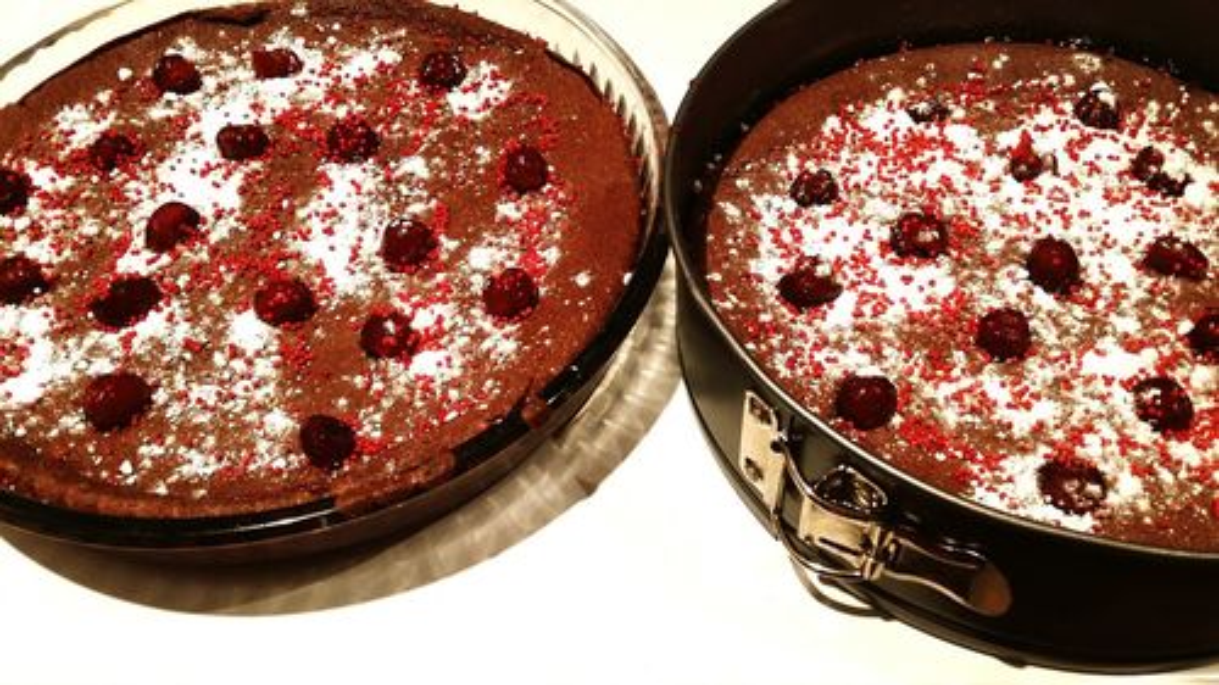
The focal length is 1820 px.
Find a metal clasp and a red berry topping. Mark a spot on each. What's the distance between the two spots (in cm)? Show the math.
Metal clasp: pixel (854, 525), depth ~ 45.5 cm
Red berry topping: pixel (1071, 486), depth ~ 49.5 cm
Gap in the image plane ~ 6.5 cm
Depth gap = 49.5 - 45.5 = 4.0 cm
Distance = sqrt(gap in the image plane**2 + depth gap**2) = sqrt(6.5**2 + 4.0**2) = 7.6 cm
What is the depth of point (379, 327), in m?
0.542
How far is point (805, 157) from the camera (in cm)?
59.2
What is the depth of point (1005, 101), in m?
0.609
